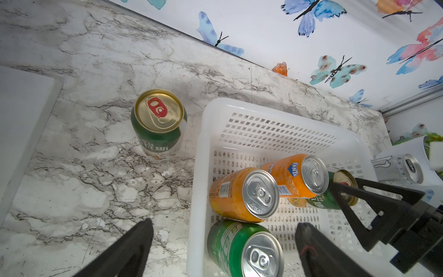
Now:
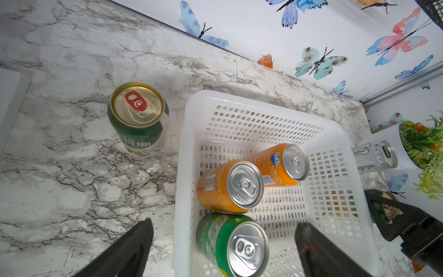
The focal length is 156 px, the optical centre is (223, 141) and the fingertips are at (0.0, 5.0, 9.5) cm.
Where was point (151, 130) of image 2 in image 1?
[169, 135]
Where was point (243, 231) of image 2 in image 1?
[257, 241]
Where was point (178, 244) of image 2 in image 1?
[193, 249]
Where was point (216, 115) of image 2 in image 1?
[231, 122]
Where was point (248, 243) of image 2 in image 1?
[263, 254]
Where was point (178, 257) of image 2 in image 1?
[192, 263]
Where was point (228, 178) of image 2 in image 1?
[243, 186]
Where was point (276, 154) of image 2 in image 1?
[294, 164]
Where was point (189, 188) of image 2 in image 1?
[205, 194]
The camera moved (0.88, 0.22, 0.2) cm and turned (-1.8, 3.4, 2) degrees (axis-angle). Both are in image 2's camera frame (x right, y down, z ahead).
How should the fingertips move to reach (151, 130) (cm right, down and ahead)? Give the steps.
In image 1: (169, 135)
Lens distortion: small
With the camera's turn undone = (169, 135) rotated by (1.8, -3.4, -2) degrees = (158, 132)
Parallax in x = 158 - 151 = 7 px, too small to triangulate
Estimated depth ~ 17.6 cm
Right of the camera ~ -8.2 cm
Down from the camera ~ -1.1 cm
From the fingertips = (right, down, depth) - fingertips = (-8.2, -1.1, 17.6) - (0.0, 5.0, 9.5) = (-8.2, -6.1, 8.1) cm
If I closed now, would that point be between the fingertips? no
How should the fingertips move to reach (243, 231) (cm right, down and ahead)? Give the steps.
In image 1: (257, 241)
Lens distortion: small
With the camera's turn undone = (257, 241) rotated by (1.8, -3.4, -2) degrees = (250, 232)
Parallax in x = 250 - 243 = 7 px, too small to triangulate
Estimated depth ~ 17.5 cm
Right of the camera ~ 2.2 cm
Down from the camera ~ 9.5 cm
From the fingertips = (right, down, depth) - fingertips = (2.2, 9.5, 17.5) - (0.0, 5.0, 9.5) = (2.2, 4.5, 8.0) cm
If I closed now, would that point be between the fingertips? no
